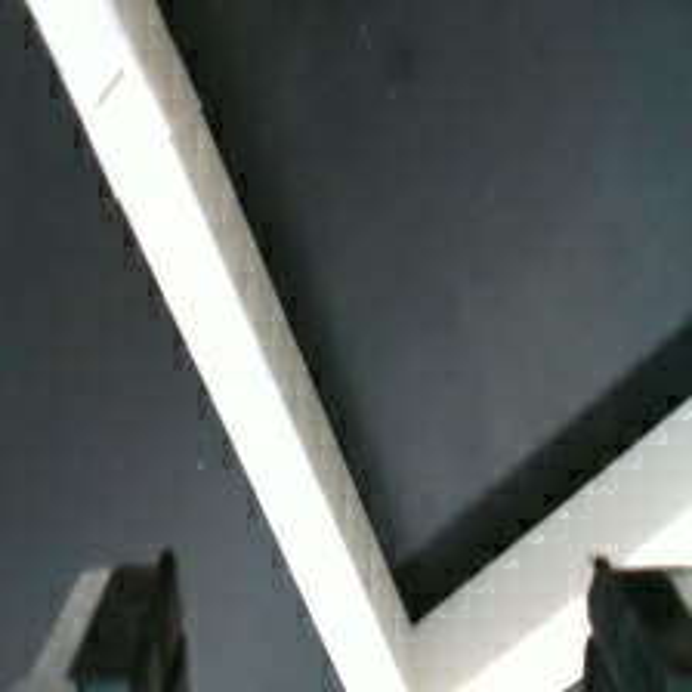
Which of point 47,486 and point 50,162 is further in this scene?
point 47,486

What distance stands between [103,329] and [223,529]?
67 mm

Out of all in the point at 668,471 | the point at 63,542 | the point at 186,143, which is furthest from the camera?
the point at 63,542

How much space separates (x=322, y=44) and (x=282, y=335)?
6.0cm

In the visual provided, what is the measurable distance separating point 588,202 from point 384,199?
7.4 cm

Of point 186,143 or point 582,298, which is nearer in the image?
point 186,143

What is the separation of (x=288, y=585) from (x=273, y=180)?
0.337 ft

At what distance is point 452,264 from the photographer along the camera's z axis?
18.4 cm

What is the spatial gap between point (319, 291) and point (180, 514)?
0.277ft

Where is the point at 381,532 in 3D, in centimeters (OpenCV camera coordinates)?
(1.3, 4.7, 21.1)

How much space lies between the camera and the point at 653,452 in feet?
0.627

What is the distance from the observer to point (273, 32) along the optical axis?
166 millimetres

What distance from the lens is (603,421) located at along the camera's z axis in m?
0.197

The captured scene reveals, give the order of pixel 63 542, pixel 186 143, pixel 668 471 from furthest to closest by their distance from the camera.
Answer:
pixel 63 542
pixel 668 471
pixel 186 143

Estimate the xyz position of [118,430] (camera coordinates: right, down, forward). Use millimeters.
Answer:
(-96, 21, 202)

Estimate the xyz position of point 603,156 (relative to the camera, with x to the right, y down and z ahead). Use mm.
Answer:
(90, -37, 174)

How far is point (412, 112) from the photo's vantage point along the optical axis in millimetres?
171

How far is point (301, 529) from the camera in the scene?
0.174m

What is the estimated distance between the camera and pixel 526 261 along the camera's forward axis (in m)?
0.183

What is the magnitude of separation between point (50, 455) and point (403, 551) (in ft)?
0.495

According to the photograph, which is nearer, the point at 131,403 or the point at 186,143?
the point at 186,143

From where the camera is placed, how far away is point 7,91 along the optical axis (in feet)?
0.566

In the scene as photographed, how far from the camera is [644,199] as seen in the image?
0.580 feet
